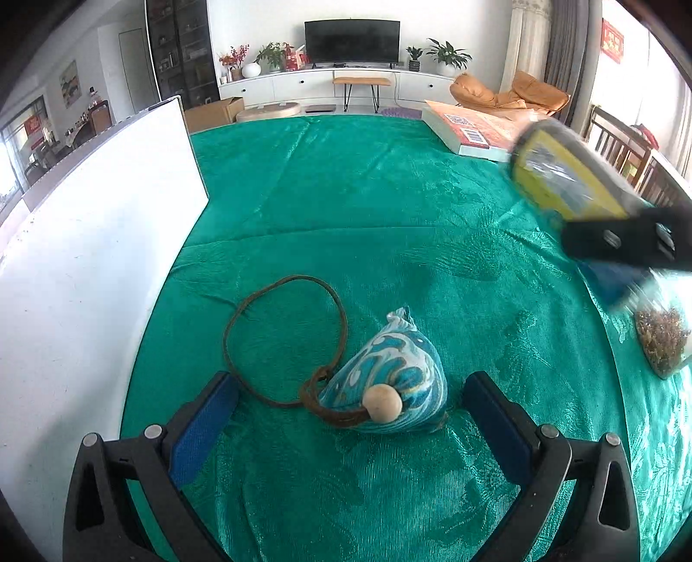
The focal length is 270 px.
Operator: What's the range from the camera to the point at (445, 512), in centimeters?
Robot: Approx. 8.1 centimeters.
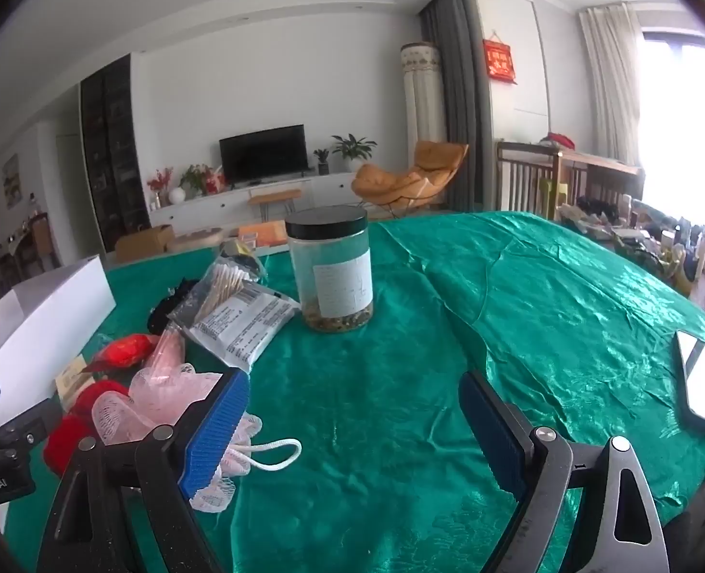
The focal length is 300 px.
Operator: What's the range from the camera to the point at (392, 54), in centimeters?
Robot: Approx. 253.2 centimeters.
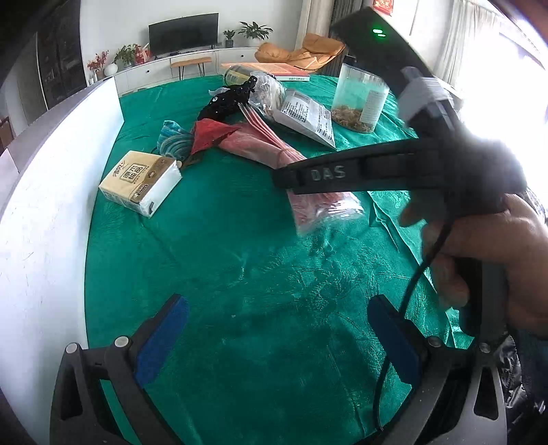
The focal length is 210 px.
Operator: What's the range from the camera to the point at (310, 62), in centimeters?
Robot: Approx. 146.6 centimeters.
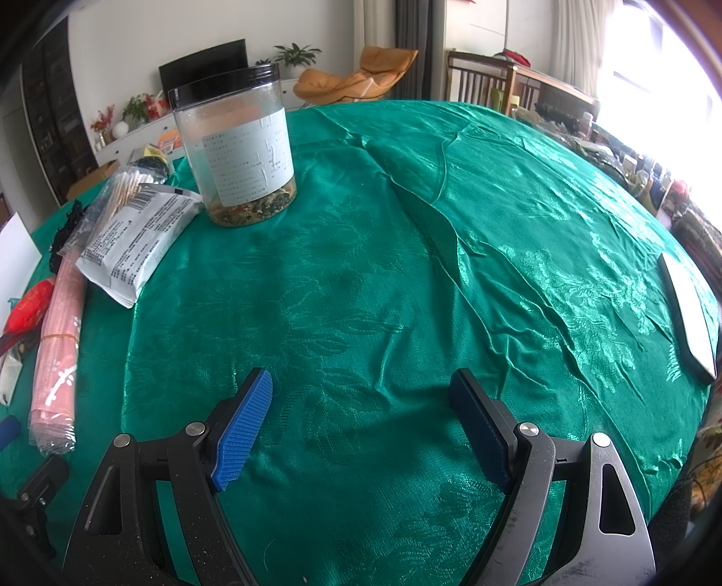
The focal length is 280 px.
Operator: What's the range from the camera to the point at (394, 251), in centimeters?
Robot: Approx. 18.3 centimeters.
